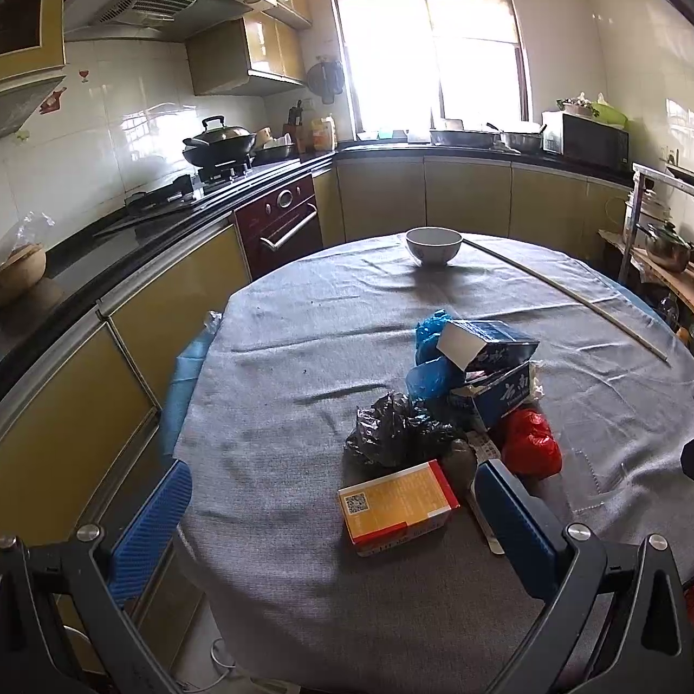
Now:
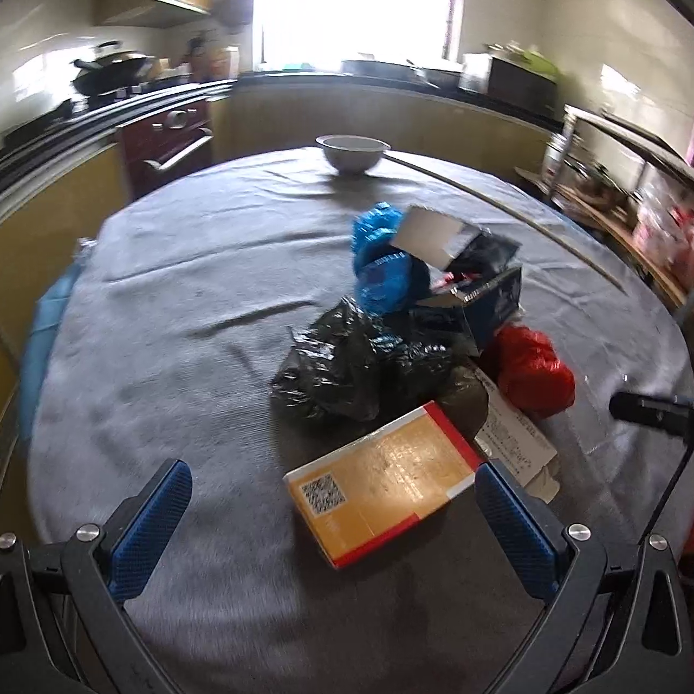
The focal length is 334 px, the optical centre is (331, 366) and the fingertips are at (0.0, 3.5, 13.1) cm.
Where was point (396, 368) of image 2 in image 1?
[419, 437]
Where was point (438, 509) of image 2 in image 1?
[420, 522]
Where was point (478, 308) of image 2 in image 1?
[485, 398]
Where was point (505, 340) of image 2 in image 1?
[511, 420]
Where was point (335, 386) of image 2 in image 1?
[374, 444]
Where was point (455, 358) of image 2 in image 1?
[455, 434]
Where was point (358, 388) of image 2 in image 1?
[387, 447]
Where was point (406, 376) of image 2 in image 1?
[423, 443]
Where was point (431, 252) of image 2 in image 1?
[458, 356]
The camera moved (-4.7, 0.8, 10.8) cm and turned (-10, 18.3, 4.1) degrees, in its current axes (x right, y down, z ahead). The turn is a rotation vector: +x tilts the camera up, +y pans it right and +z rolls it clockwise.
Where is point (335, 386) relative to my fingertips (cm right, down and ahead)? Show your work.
Same point in image 1: (374, 444)
Lens distortion: small
With the camera's turn undone = (374, 444) rotated by (10, -18.3, -4.1) degrees = (270, 385)
Disparity in x = 270 - 335 = -65 px
Pixels from centre = 270 - 331 = -61 px
Depth = (focal length × move right - pixels from centre × move ahead) / disparity = (334 × (-4.7) - (-61) × 10.8) / (-65) = (-1569.8 - (-658.8)) / (-65) = -911 / (-65) = 14.0 cm
Right of the camera = (x - centre x) × depth / focal length = (335 - 331) × 14.0 / 334 = 0.2 cm
Down from the camera = (y - centre y) × depth / focal length = (386 - 366) × 14.0 / 334 = 0.8 cm
Offset = (right, down, depth) - fingertips = (0.2, 0.8, 14.0) - (0.0, 3.5, 13.1) = (0.2, -2.7, 0.9) cm
If I closed now, would that point be between the fingertips? no
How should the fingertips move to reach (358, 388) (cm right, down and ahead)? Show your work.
Same point in image 1: (387, 447)
Lens distortion: small
With the camera's turn undone = (387, 447) rotated by (10, -18.3, -4.1) degrees = (283, 386)
Disparity in x = 283 - 358 = -75 px
Pixels from centre = 283 - 331 = -48 px
Depth = (focal length × move right - pixels from centre × move ahead) / disparity = (334 × (-4.7) - (-48) × 10.8) / (-75) = (-1569.8 - (-518.4)) / (-75) = -1051.4 / (-75) = 14.0 cm
Right of the camera = (x - centre x) × depth / focal length = (358 - 331) × 14.0 / 334 = 1.1 cm
Down from the camera = (y - centre y) × depth / focal length = (388 - 366) × 14.0 / 334 = 0.9 cm
Offset = (right, down, depth) - fingertips = (1.1, 0.9, 14.0) - (0.0, 3.5, 13.1) = (1.1, -2.6, 0.9) cm
If I closed now, would that point be between the fingertips? no
